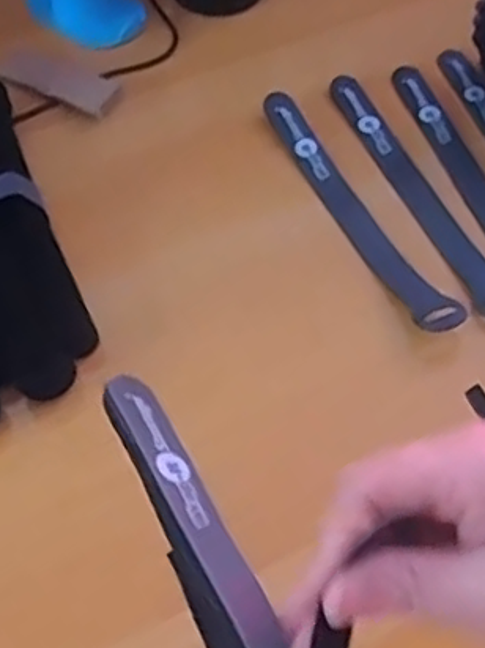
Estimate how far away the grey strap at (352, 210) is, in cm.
48.5
